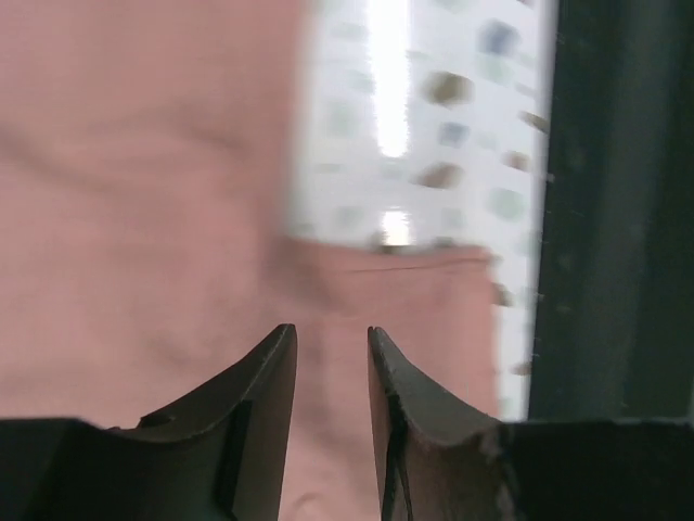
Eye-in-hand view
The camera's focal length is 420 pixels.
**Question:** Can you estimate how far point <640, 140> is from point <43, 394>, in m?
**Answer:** 0.344 meters

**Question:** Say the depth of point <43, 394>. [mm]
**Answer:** 224 millimeters

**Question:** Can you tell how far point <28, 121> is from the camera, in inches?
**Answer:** 7.4 inches

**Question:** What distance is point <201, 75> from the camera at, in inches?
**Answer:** 7.6 inches

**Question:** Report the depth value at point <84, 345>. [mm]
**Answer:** 219 millimeters

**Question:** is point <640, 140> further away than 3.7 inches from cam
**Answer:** yes

